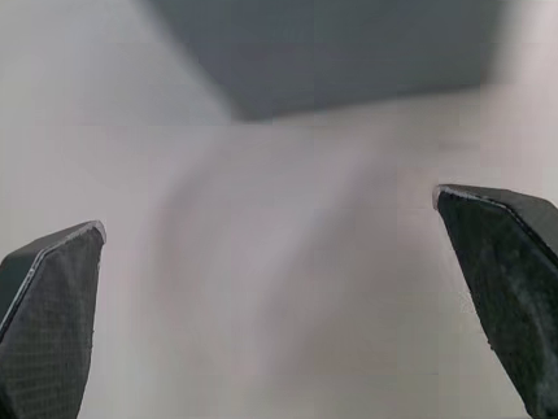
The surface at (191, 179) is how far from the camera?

Around 14.4 centimeters

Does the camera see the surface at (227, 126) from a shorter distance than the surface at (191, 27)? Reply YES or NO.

NO

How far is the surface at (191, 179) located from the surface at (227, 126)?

Around 2.0 centimeters

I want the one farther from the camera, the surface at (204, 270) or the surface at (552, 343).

The surface at (204, 270)

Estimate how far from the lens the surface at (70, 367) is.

Around 8.0 centimeters

